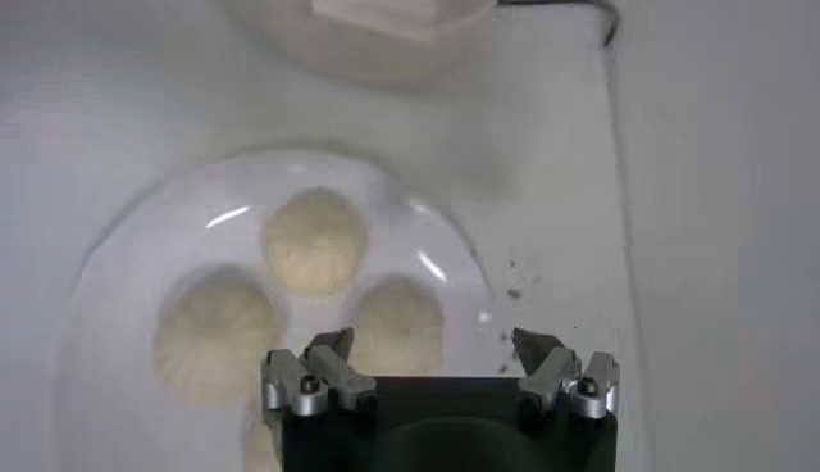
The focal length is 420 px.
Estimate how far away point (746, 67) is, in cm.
37.7
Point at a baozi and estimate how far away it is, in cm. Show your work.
Position in the image: (400, 321)
Edges: (358, 326), (442, 326)
Size in pixels = 442 - 358 = 84 px
Real size ≈ 7.1 cm
Depth = focal length × real size / size in pixels = 420 × 7.1 / 84 = 35.5 cm
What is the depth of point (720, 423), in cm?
37.4
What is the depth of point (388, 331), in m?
0.343
